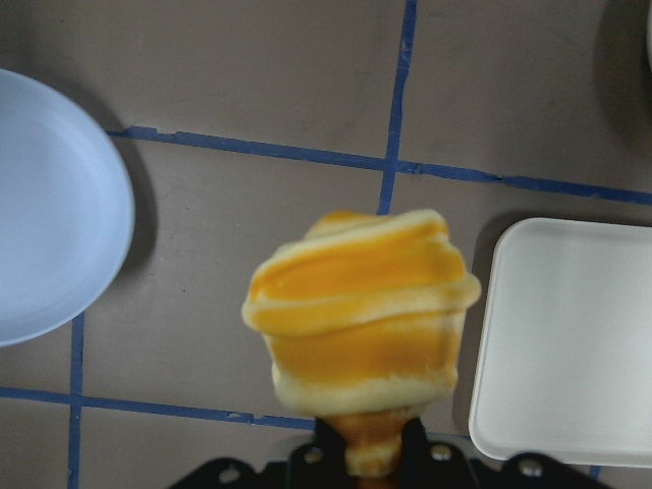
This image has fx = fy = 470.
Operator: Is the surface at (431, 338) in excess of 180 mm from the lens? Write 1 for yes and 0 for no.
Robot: 0
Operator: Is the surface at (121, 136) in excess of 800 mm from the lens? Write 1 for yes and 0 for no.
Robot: 0
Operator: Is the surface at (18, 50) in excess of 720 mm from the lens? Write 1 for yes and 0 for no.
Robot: 0
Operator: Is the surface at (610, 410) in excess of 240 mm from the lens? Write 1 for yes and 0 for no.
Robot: 1
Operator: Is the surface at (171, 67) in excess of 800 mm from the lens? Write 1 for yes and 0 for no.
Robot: 0
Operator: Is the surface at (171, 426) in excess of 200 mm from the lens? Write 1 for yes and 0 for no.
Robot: 1
